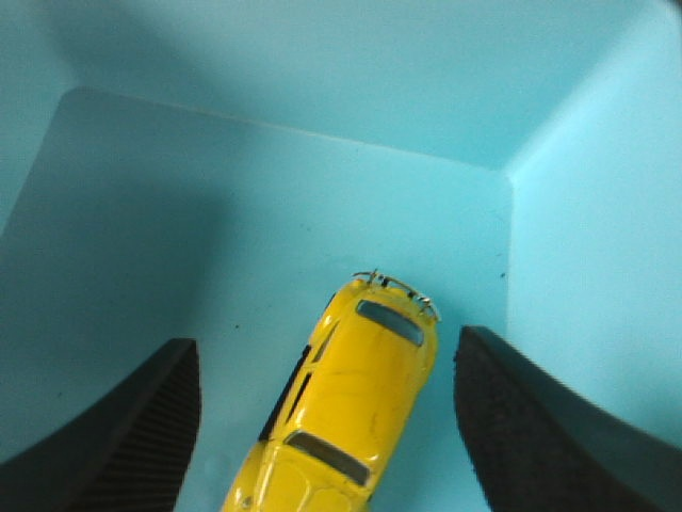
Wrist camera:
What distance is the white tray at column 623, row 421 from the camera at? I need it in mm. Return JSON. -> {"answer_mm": null}
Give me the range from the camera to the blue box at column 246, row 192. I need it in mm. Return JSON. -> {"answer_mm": 238}
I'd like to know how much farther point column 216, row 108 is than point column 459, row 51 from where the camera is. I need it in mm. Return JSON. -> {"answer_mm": 51}
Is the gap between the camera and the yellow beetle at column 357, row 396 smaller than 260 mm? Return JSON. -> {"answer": true}
